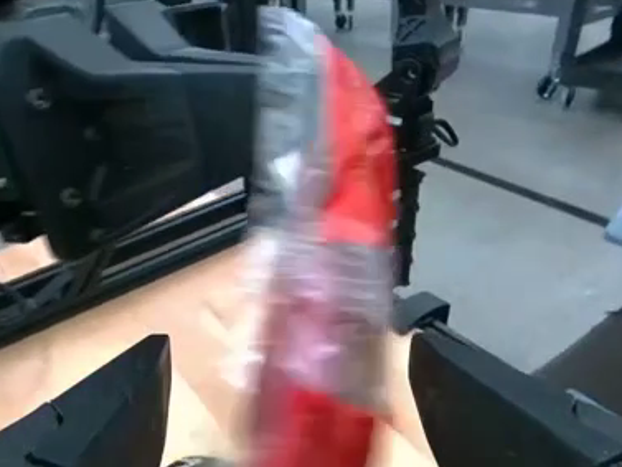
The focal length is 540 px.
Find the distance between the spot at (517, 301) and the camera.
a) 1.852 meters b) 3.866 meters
a)
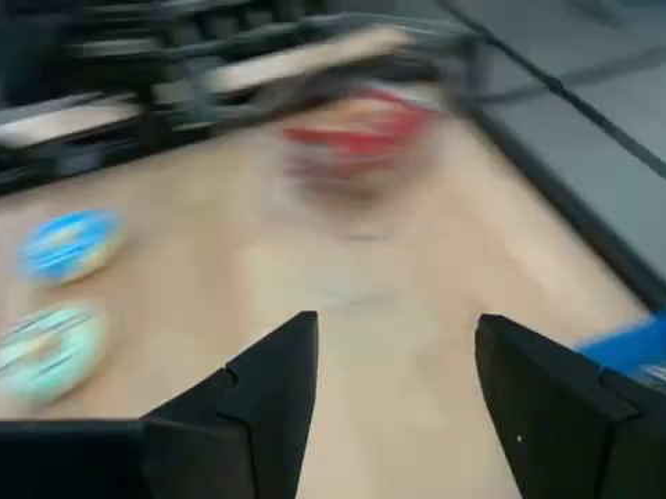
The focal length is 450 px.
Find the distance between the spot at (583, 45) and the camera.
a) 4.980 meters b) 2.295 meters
b)
